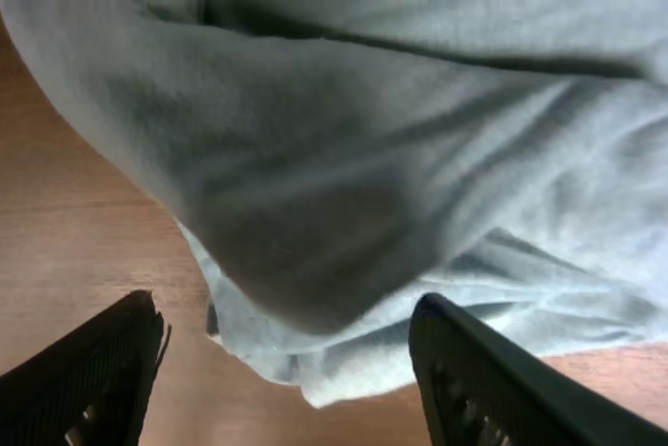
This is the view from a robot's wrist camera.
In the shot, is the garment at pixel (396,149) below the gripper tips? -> No.
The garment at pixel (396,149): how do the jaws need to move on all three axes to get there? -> Go 3.4 cm to the right, 4.0 cm up and 4.8 cm forward.
